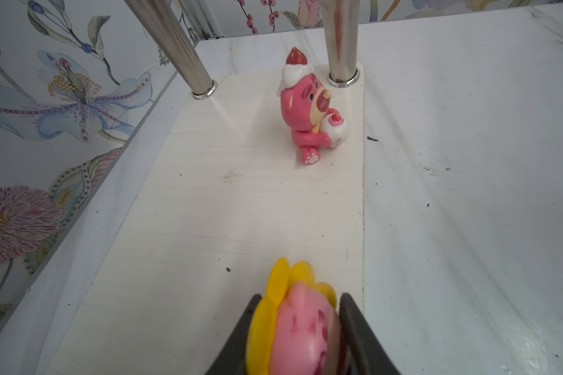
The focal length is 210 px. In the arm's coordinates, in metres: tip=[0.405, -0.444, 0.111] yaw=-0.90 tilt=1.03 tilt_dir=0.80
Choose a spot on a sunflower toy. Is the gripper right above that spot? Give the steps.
Sunflower toy: pixel (294, 317)
Spot straight below the gripper: (300, 308)
Offset right in the picture ~ 0.003 m
Offset up in the picture ~ -0.003 m
Picture right, in the arm's axes = (cos(yaw), sin(yaw)) = (cos(-0.90), sin(-0.90)) = (0.622, -0.783)
Picture up, in the arm's axes = (-sin(yaw), cos(yaw)) = (0.783, 0.622)
Move = offset right * picture right + offset up * picture up = 0.003 * (0.622, -0.783) + (-0.003) * (0.783, 0.622) = (0.000, -0.004) m
Goal = tip + move = (0.405, -0.444) + (0.000, -0.004) = (0.405, -0.448) m
Distance to move = sqrt(0.000**2 + (-0.004)**2) = 0.004 m
Lined up (within 0.02 m)? 0.004 < 0.02, so yes
